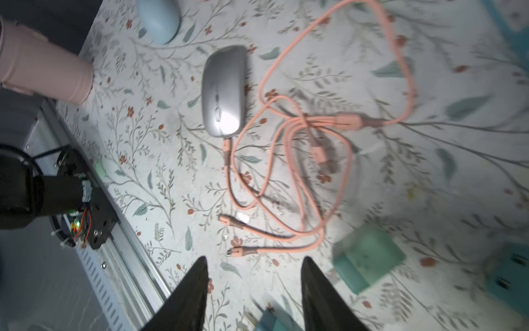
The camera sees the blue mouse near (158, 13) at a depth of 27 cm.
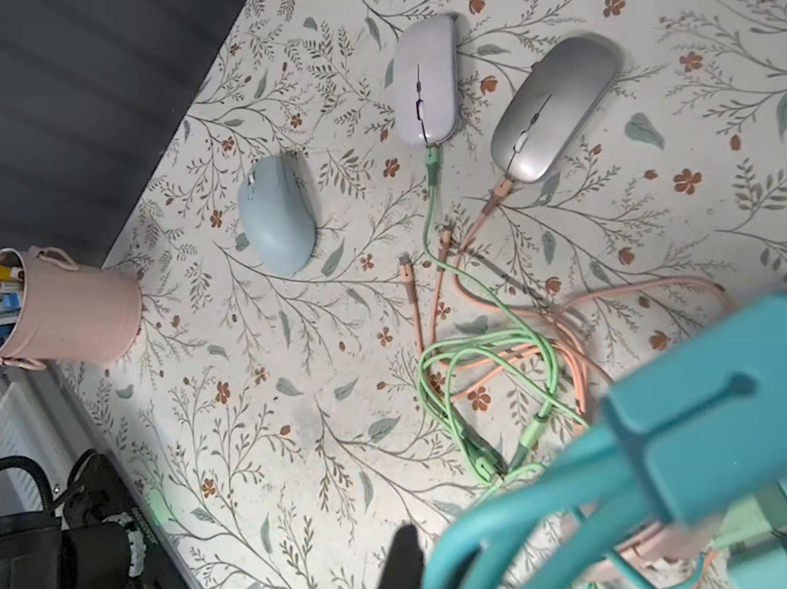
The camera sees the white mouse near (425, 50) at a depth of 47 cm.
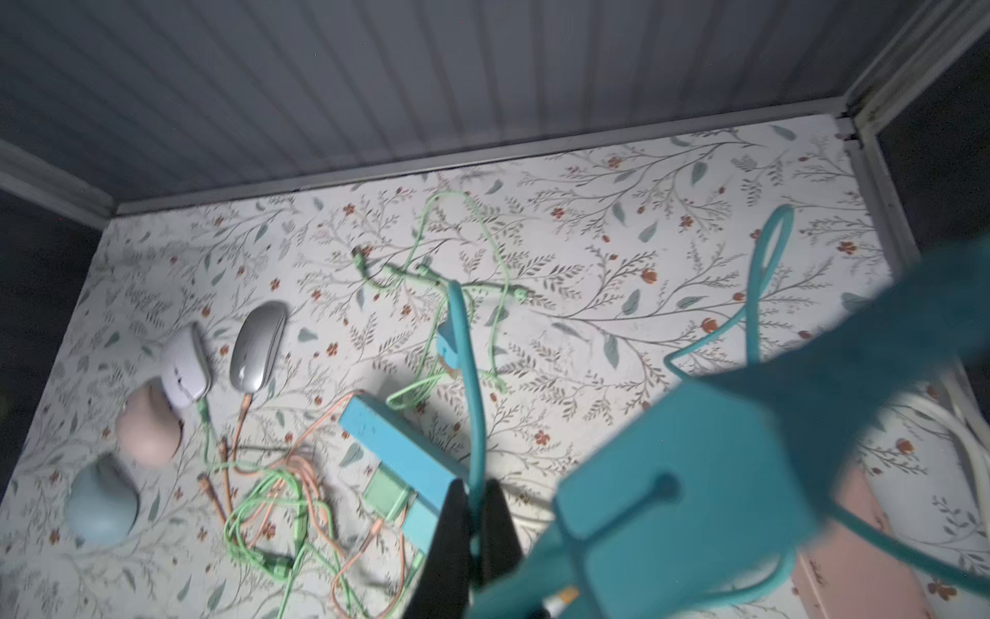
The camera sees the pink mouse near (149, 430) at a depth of 44 cm.
